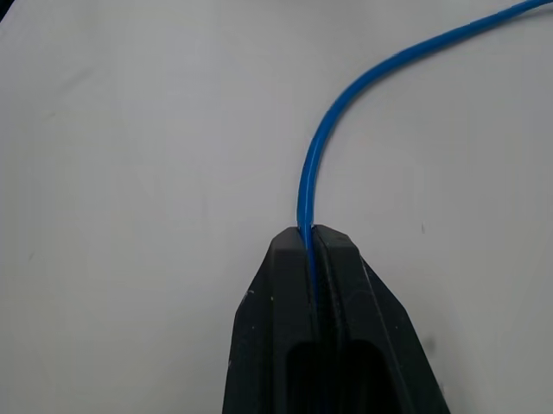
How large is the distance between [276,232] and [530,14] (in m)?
0.141

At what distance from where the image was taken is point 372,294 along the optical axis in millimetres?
67

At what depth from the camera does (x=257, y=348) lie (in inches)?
2.38

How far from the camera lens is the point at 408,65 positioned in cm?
13.1

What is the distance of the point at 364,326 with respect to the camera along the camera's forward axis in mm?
61

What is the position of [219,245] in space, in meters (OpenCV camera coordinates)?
(-0.016, 0.012, 0.108)

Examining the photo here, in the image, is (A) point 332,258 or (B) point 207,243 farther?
(B) point 207,243

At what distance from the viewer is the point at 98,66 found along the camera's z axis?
0.468ft

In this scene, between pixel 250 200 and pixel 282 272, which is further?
pixel 250 200

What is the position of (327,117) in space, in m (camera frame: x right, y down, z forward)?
(0.019, -0.030, 0.116)

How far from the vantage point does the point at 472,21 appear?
0.137 meters

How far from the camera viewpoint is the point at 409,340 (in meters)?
0.062

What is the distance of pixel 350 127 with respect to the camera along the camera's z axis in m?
0.119

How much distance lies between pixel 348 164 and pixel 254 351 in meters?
0.073

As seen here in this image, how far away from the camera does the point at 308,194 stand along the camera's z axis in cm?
10.7

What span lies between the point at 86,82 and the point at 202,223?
85mm

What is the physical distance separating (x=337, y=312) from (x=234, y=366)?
0.069ft

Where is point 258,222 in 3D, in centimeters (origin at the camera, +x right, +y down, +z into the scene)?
(-0.4, 0.5, 10.9)

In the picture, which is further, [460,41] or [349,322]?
[460,41]

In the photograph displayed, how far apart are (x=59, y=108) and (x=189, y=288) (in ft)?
0.316
